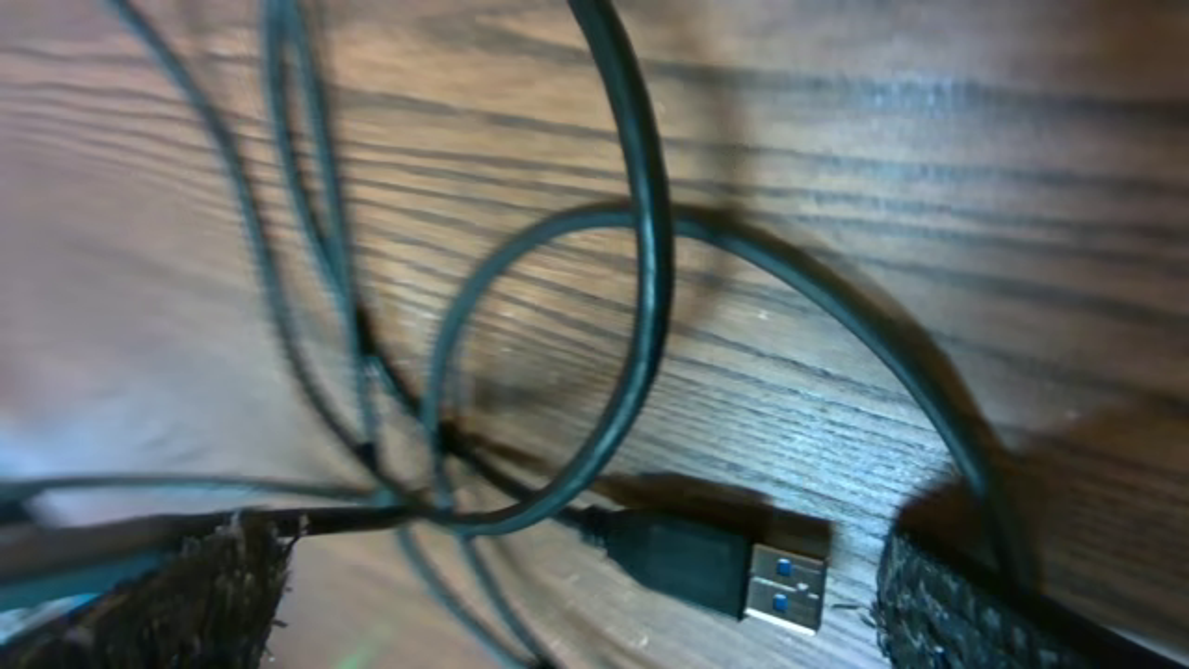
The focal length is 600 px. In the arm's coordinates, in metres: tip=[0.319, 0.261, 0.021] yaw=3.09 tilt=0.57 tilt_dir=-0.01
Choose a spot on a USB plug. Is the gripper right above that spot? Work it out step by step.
USB plug: at (744, 567)
Going straight down, the gripper lands at: (672, 453)
Gap right in the picture ≈ 0.019 m
Gap up in the picture ≈ -0.014 m
Picture right, in the arm's axes = (cos(yaw), sin(yaw)) = (cos(3.09), sin(3.09)) = (-0.999, 0.052)
Picture up, in the arm's axes = (-sin(yaw), cos(yaw)) = (-0.052, -0.999)
Move = gap right × picture right + gap up × picture up = 0.019 × (-0.999, 0.052) + (-0.014) × (-0.052, -0.999) = (-0.018, 0.015) m
Goal = tip + move = (0.319, 0.261) + (-0.018, 0.015) = (0.301, 0.276) m
Distance to move = √((-0.018)² + 0.015²) = 0.023 m
Lined up (within 0.02 m)? 0.023 ≥ 0.02, so no
